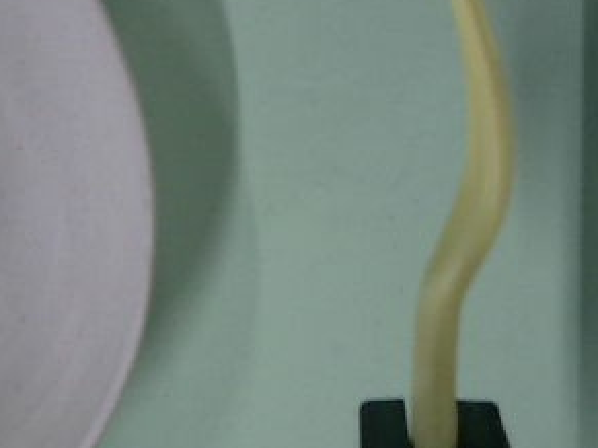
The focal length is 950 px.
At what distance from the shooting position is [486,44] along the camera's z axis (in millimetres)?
177

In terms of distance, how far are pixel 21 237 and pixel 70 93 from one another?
3.7 cm

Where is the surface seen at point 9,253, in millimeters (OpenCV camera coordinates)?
(-65, 6, 221)

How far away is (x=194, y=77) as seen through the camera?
0.21m

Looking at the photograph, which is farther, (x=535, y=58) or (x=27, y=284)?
(x=27, y=284)

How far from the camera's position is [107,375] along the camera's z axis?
21.3cm

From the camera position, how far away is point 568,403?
0.23 metres

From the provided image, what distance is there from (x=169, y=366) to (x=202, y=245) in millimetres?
31

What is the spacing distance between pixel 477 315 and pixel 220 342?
6.0 cm

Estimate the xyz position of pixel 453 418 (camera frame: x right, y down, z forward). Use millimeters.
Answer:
(24, 30, 149)

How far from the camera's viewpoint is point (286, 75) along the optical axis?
207mm

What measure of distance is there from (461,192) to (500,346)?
6.5cm

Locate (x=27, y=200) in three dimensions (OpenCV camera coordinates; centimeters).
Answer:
(-6.0, -0.6, 21.7)

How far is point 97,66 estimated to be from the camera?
192mm

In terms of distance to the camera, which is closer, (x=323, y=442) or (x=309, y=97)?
(x=309, y=97)

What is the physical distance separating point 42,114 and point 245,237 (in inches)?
2.06

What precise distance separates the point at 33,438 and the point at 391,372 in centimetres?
8.5

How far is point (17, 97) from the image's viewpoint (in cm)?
20.8

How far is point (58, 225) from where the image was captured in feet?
0.71

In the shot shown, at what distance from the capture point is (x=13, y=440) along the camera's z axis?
0.23m
